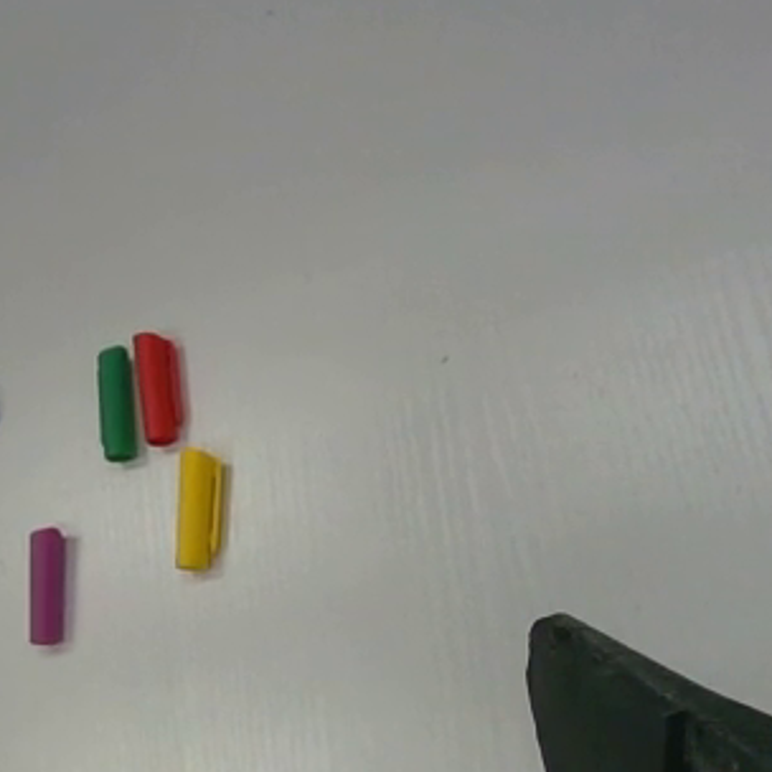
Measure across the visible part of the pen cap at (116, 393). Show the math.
Physical size ≈ 4.4 cm
Opposite edges: (114, 346), (120, 460)
Size in the image = √((120 − 114)² + (460 − 346)²) = 114 px
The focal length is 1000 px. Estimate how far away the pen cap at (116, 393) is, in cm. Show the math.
Depth = focal length × physical size / size in the image = 1000 × 4.4 / 114 = 38.6 cm
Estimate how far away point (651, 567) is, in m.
0.273
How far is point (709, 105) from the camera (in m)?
0.290
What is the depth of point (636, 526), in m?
0.277
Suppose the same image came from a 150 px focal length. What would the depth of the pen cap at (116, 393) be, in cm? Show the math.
Depth = focal length × physical size / size in the image = 150 × 4.4 / 114 = 5.8 cm
